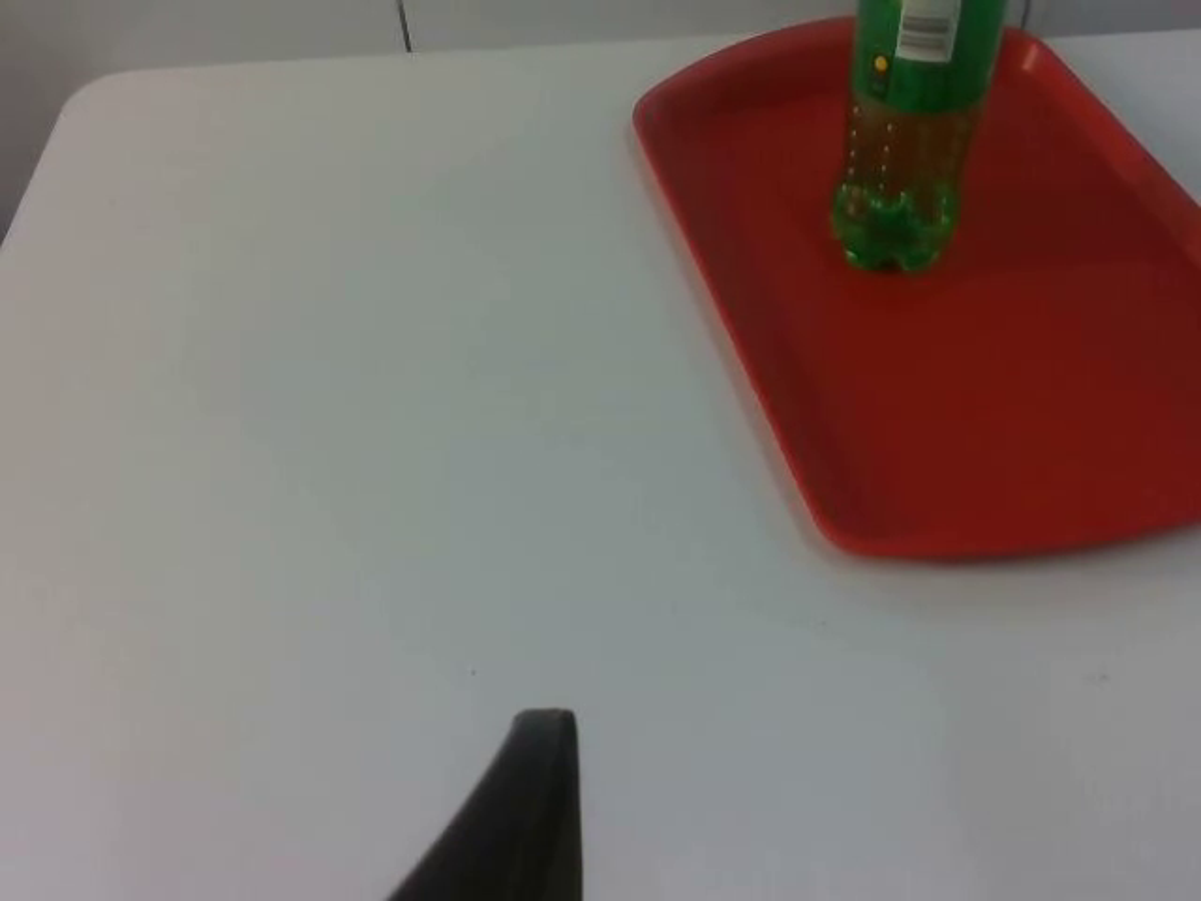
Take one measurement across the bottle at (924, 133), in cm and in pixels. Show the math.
Real span ≈ 5.6 cm
Edges: (848, 124), (971, 139)
Apparent span = sqrt((971 - 848)^2 + (139 - 124)^2) = 124 px
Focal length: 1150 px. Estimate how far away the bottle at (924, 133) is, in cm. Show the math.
Depth = focal length * real span / apparent span = 1150 * 5.6 / 124 = 51.9 cm
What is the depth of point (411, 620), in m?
0.46
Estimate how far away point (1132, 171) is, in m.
0.63
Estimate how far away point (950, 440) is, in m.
0.51
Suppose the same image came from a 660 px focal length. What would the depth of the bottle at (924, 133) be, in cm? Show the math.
Depth = focal length * real span / apparent span = 660 * 5.6 / 124 = 29.8 cm
